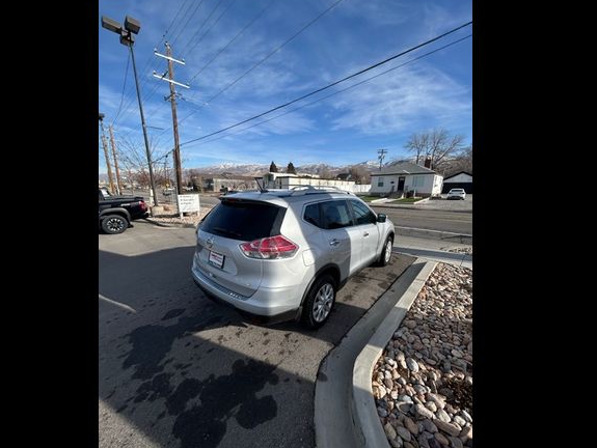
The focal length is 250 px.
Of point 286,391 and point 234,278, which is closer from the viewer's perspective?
point 286,391

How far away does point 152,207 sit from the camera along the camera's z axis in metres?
15.2

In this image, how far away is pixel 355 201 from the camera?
4.46m

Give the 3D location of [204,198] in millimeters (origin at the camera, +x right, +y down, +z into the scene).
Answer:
(-12428, -3319, 32743)

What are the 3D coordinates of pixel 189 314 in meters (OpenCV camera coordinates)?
(-1.62, 1.35, 3.62)

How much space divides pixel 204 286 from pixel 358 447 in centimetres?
228

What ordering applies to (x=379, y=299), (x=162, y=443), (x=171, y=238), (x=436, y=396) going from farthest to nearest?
1. (x=171, y=238)
2. (x=379, y=299)
3. (x=436, y=396)
4. (x=162, y=443)

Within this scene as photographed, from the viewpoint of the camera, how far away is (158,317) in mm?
3551

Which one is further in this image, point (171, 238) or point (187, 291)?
point (171, 238)

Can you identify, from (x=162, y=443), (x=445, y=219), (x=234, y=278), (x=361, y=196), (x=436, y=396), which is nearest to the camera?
(x=162, y=443)

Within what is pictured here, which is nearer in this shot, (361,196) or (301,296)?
(301,296)

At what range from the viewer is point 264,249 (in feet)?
8.82

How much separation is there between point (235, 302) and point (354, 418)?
157 centimetres

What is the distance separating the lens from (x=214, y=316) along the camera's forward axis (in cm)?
355

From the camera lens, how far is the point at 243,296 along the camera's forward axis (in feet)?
9.08

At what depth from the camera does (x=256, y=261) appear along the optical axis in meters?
2.66

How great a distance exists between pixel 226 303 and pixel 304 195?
1691 mm

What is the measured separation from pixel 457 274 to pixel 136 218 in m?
11.5

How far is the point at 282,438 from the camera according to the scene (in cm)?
191

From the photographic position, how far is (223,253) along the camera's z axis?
2886 mm

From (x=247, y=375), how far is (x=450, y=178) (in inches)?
2300

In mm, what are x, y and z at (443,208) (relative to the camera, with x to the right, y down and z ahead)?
(12753, -1294, 23093)

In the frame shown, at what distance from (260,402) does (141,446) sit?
3.13 ft
